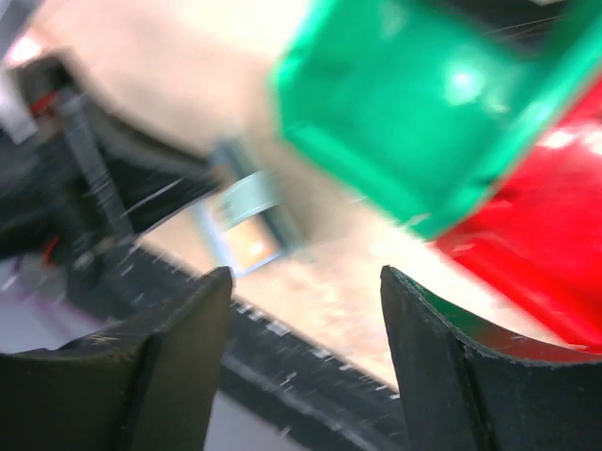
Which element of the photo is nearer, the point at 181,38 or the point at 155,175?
the point at 155,175

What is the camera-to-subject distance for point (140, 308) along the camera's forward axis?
1.279 ft

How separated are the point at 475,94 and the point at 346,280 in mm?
160

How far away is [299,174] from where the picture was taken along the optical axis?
0.29 metres

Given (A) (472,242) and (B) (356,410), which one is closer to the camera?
(A) (472,242)

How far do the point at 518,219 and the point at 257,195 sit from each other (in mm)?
168

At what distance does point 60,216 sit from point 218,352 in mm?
149

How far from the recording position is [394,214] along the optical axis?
23.4 centimetres

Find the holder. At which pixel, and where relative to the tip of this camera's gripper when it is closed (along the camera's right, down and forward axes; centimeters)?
(240,202), offset (-3.9, -3.5, 6.9)

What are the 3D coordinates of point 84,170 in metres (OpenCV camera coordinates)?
(-0.123, -0.033, 0.201)

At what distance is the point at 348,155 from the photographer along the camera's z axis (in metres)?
0.22

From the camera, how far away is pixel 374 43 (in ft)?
0.78

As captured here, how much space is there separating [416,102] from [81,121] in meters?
0.20

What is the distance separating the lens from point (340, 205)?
28.1 cm

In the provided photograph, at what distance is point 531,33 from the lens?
186 mm

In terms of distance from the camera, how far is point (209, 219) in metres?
0.33

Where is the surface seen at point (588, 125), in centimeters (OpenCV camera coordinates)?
(16.1, -6.1, 21.0)

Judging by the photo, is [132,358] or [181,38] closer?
[132,358]
